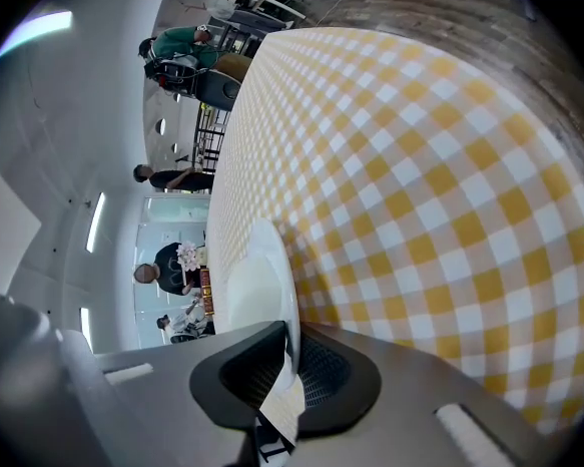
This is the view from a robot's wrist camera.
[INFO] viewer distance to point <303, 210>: 0.113 m
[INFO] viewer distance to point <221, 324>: 0.557 m
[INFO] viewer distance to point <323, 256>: 0.096 m
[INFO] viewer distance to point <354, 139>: 0.075 m
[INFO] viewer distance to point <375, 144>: 0.065 m
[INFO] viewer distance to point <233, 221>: 0.299 m
